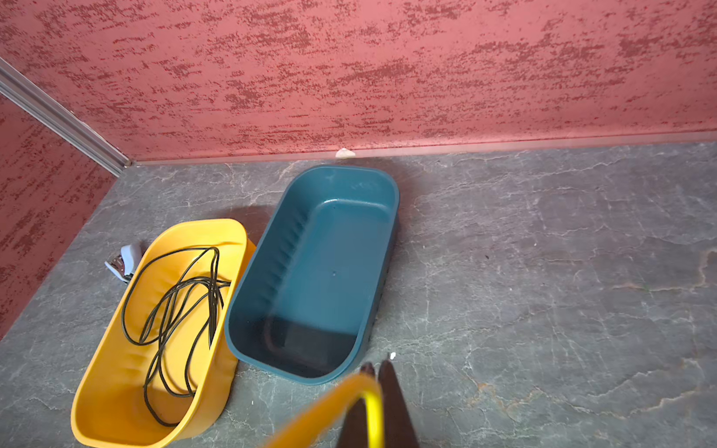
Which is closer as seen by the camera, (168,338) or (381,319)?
(381,319)

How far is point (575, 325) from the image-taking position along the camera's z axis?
0.294m

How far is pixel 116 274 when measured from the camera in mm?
494

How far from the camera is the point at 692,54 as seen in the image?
29.6cm

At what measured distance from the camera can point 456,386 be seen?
0.986ft

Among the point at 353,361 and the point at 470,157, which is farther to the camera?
the point at 470,157

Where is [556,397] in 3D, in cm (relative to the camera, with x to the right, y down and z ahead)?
(18.7, 15.2, 27.3)

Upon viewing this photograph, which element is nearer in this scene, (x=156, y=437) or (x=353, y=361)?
(x=353, y=361)

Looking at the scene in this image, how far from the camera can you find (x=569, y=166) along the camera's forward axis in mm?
378

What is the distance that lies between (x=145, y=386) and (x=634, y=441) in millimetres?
525

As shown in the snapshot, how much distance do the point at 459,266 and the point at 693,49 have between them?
1.089 feet

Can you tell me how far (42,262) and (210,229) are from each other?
0.449 metres

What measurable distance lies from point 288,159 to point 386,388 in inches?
20.05

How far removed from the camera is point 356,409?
0.074 metres

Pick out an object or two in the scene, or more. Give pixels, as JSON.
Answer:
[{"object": "thin yellow-green wire", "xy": [312, 420]}]

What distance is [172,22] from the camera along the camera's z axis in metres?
0.396

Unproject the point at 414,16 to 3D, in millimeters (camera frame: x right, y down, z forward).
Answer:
(64, -221, 324)

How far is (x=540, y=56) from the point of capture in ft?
1.085
